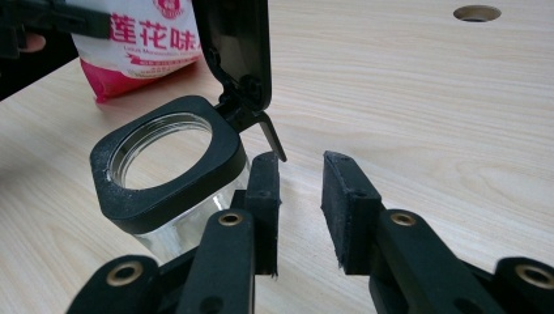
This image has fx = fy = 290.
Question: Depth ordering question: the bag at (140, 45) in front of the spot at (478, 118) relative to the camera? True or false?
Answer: false

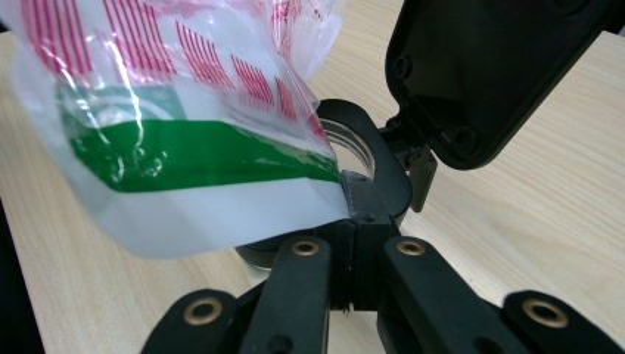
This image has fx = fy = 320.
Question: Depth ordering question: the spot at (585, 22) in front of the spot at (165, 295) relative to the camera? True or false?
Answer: true

